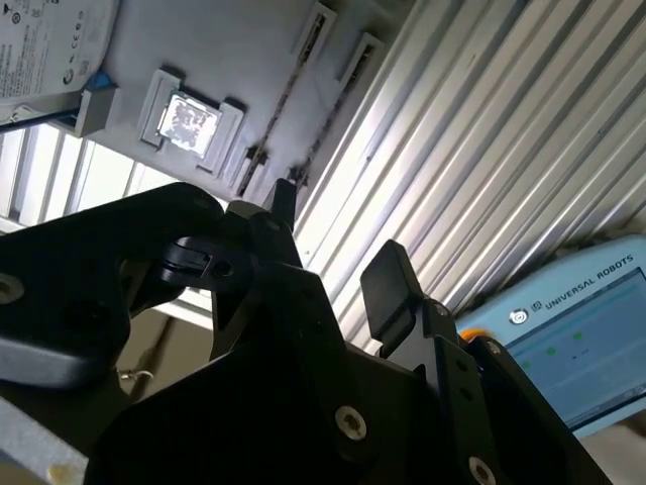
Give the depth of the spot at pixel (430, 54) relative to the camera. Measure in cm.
Approx. 28.8 cm

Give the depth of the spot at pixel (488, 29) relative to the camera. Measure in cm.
Approx. 28.2 cm

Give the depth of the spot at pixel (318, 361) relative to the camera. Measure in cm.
Approx. 7.1 cm

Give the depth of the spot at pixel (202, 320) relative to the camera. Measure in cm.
Approx. 38.2 cm

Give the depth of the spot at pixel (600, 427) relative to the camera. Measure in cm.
Approx. 42.7 cm

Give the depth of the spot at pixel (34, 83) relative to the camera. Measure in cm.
Approx. 20.9 cm

